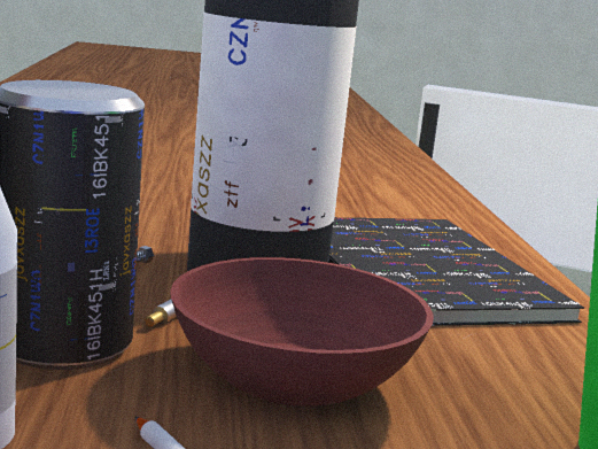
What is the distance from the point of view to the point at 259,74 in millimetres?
484

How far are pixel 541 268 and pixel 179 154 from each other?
1.305 feet

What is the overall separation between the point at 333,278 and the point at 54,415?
0.523 feet

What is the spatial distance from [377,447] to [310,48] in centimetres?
22.3

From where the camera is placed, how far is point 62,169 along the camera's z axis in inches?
14.61

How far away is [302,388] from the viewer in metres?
0.362

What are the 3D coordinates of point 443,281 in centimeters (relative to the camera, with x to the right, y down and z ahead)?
(8.8, 3.5, 54.6)

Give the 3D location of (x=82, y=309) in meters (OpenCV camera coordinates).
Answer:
(-0.095, 0.037, 0.391)

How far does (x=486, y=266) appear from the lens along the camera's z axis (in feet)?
1.920

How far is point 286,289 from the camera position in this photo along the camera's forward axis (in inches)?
17.97

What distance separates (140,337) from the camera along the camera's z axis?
0.444 m

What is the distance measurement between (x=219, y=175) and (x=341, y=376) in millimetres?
184

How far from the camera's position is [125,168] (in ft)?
1.274

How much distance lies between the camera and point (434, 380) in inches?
16.92

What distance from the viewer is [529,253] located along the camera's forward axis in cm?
66.5

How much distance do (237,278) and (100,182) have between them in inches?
3.84

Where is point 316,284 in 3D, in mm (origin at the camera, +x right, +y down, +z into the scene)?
(9, 31, 457)
